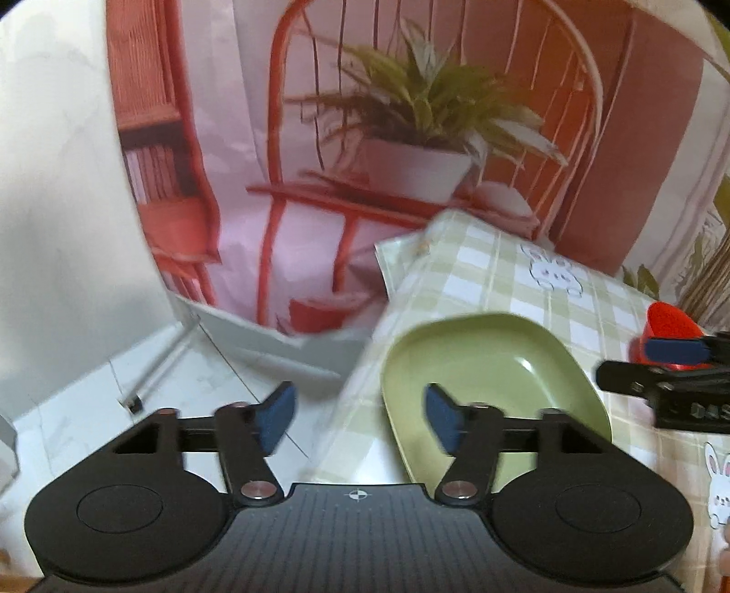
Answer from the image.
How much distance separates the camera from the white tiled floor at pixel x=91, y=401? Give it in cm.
About 69.8 centimeters from the camera.
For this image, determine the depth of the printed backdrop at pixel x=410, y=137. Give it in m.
Maybe 0.388 meters.
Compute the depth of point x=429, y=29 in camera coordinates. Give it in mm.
Approximately 274 millimeters.
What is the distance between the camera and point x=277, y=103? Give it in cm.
Roughly 38.6 centimeters.
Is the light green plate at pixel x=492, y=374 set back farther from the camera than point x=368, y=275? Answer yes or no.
no
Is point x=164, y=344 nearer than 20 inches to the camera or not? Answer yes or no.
no
